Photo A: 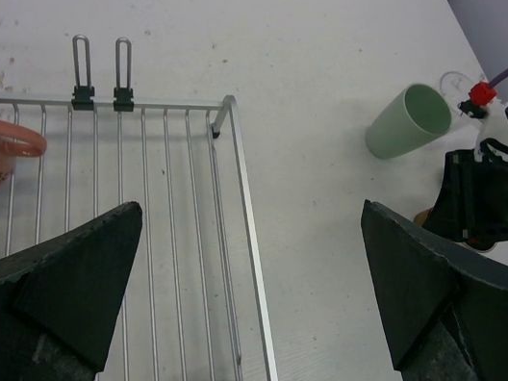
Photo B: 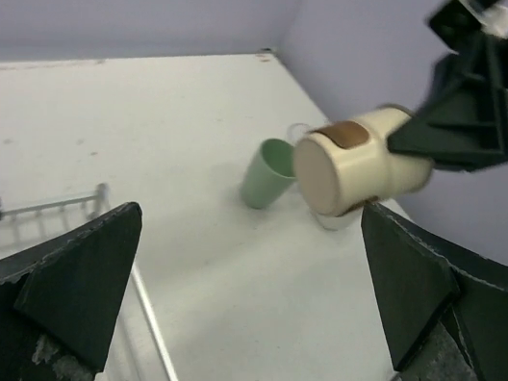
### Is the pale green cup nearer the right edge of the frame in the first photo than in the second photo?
Yes

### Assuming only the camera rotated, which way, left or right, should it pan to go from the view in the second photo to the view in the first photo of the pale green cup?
Left

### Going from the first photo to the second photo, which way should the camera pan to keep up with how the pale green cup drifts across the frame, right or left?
Left

